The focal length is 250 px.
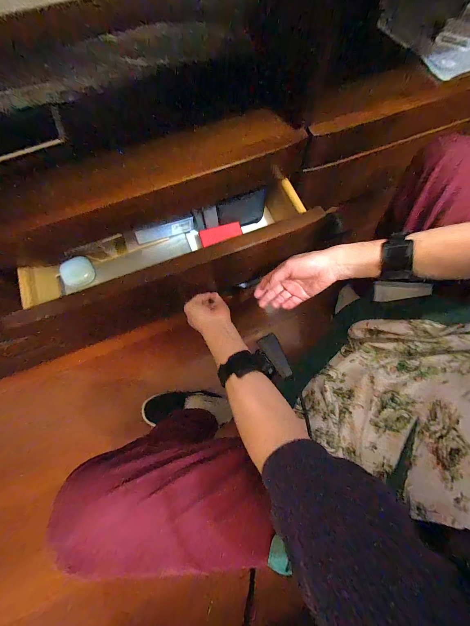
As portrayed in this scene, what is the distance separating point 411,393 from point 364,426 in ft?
0.24

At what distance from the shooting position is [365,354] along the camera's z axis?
38.9 cm

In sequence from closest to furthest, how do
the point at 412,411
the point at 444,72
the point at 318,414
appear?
the point at 412,411 < the point at 318,414 < the point at 444,72

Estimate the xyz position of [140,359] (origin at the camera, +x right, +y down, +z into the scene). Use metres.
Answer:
(-0.281, 0.140, 0.756)

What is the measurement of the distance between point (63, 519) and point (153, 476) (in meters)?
0.08

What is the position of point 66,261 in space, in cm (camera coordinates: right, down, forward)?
(-31.4, -9.6, 47.2)

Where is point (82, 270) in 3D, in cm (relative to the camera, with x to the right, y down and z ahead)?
(-28.2, -7.8, 46.8)

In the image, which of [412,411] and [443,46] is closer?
[412,411]

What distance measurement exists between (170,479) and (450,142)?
1.974 ft

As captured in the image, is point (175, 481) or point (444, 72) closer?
point (175, 481)

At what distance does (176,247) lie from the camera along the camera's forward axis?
52.0 cm

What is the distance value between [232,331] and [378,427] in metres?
0.23

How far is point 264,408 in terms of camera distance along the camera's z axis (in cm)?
30.1

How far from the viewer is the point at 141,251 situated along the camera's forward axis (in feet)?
1.65

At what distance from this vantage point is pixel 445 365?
0.33 meters

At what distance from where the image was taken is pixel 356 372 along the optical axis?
0.38 meters

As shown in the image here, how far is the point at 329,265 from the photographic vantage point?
0.37 metres

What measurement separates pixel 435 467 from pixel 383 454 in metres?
0.10

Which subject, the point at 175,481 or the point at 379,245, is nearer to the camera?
the point at 175,481

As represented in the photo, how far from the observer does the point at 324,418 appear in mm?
368

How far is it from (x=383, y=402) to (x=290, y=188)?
1.214ft

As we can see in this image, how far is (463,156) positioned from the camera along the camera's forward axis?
0.38 metres

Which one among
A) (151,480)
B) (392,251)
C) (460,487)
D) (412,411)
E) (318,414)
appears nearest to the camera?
(460,487)
